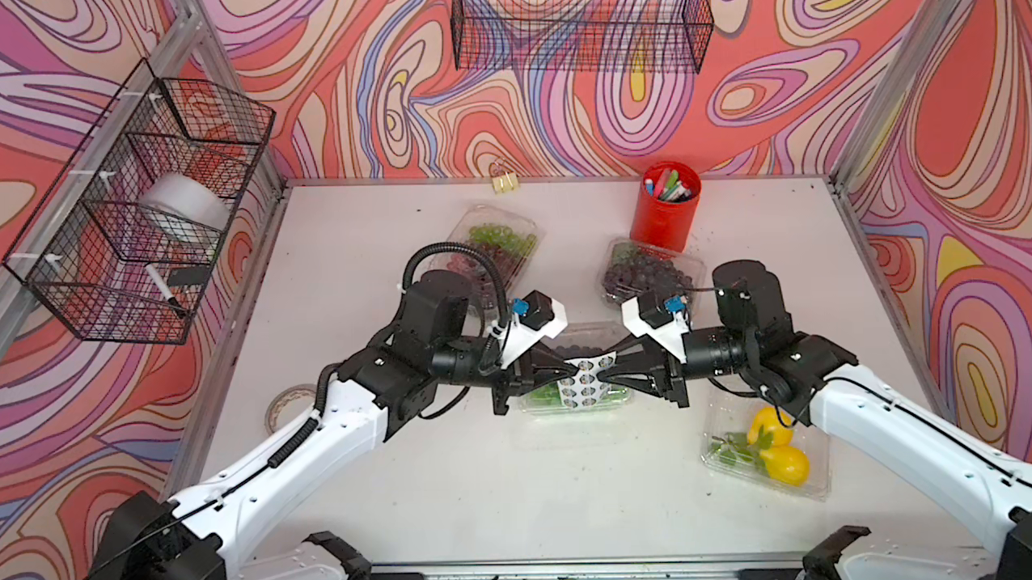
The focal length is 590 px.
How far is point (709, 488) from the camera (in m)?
0.85
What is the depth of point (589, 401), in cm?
77.7
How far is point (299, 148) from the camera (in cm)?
120.1
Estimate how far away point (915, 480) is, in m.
0.50
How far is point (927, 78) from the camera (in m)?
1.00
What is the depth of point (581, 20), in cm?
99.9
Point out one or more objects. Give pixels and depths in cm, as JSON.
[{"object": "red pen cup", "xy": [668, 198], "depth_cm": 105.9}]
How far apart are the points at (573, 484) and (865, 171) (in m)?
0.86
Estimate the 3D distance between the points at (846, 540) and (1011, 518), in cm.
27.9
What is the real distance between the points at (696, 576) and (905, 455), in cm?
39.9
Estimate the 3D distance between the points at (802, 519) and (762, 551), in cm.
7.6
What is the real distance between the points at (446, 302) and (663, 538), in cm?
48.4
